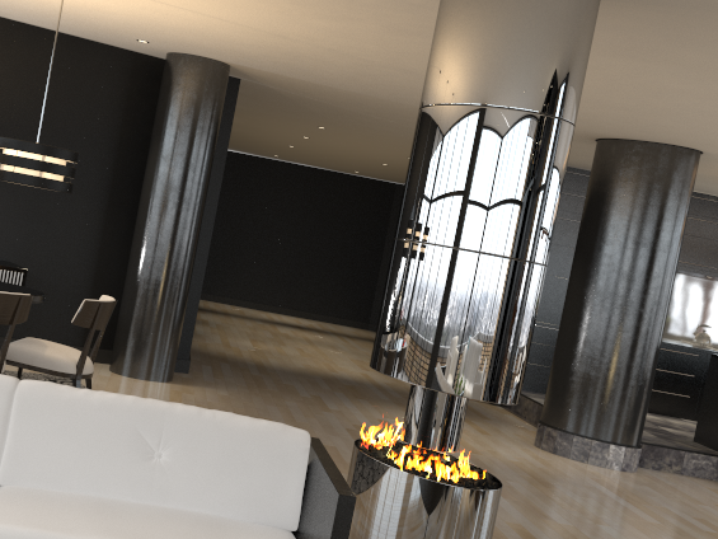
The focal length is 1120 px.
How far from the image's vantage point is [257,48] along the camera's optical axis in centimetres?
836

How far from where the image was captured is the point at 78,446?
3.46 m

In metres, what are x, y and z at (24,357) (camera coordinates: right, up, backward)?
(-2.06, -0.54, -6.76)

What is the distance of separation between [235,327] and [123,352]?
21.8 feet

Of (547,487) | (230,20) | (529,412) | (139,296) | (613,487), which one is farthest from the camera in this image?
(529,412)

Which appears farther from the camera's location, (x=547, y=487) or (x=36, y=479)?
(x=547, y=487)

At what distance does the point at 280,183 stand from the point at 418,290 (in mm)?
15661

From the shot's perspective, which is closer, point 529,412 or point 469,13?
point 469,13

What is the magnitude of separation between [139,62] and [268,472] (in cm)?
676

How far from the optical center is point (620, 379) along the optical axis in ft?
31.3

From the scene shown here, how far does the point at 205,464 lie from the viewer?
3.53 metres

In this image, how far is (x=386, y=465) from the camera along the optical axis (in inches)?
188

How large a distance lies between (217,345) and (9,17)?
17.2 feet

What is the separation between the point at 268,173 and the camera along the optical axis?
20.2 m

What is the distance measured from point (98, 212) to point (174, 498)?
21.1 feet

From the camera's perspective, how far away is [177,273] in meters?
9.31

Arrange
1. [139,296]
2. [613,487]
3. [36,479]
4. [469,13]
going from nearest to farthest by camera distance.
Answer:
[36,479] → [469,13] → [613,487] → [139,296]

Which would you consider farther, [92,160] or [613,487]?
[92,160]

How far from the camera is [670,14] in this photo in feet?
17.5

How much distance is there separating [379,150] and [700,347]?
4659 millimetres

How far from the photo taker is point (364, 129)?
12.5 metres

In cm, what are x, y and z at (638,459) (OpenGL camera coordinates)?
(235, -161, -966)

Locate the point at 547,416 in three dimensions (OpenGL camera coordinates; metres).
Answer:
(1.63, -1.28, -9.91)
